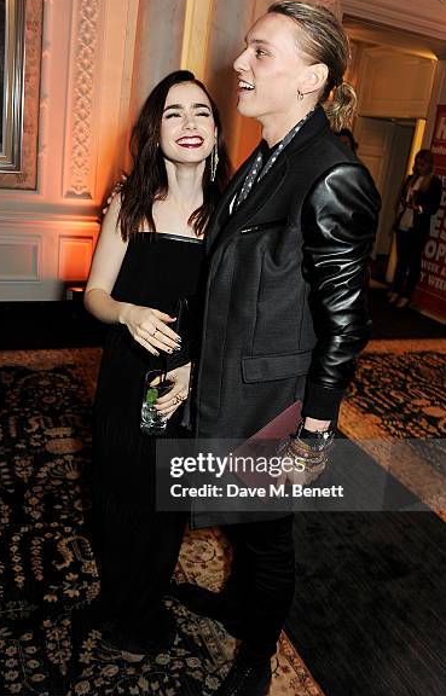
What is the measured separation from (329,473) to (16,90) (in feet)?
12.6

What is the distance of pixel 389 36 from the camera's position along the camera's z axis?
693 cm

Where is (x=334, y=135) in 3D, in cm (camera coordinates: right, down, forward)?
(24, -45, 137)

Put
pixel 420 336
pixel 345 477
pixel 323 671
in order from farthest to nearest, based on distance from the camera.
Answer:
1. pixel 420 336
2. pixel 345 477
3. pixel 323 671

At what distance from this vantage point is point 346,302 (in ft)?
4.27

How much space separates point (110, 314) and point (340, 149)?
69 centimetres

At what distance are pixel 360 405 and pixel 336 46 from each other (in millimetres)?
3113

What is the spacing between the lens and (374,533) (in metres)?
2.75

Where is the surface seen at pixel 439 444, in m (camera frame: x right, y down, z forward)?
(1.29, 0.57, 3.80)

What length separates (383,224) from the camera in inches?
391

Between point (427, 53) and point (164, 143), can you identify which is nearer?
point (164, 143)

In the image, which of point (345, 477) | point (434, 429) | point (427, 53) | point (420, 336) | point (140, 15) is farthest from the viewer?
point (427, 53)

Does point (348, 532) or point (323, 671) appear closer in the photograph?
point (323, 671)

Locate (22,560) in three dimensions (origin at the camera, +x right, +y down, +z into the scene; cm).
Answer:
(-73, 77, 232)

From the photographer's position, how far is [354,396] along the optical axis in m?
4.34

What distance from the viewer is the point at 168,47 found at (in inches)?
194

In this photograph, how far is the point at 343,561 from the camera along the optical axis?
2.52 m

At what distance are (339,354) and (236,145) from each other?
4.41 m

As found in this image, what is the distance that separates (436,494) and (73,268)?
3.71m

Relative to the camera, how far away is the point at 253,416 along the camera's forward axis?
1.48 meters

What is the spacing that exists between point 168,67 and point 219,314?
4137 millimetres

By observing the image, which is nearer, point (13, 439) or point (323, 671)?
point (323, 671)

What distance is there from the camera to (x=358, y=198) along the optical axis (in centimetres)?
127
